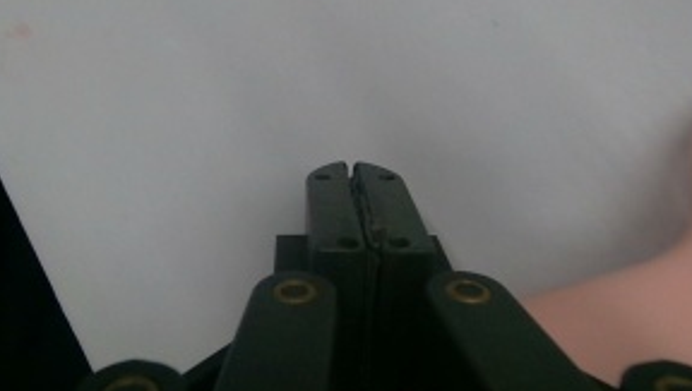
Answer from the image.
Checking: how far is the spot at pixel (628, 118) from my camera right now? Report lengths in metres.
0.128 meters

How much distance lies between the spot at pixel (426, 219) and the spot at pixel (181, 3), point to point? Report lengths in metres.
0.080 meters

Could you estimate how far the spot at pixel (426, 219) is from the camera? Report lengths in metres.
0.118 meters

What's the camera depth reading for the spot at pixel (479, 375)? Report lengths in metres.
0.057 meters

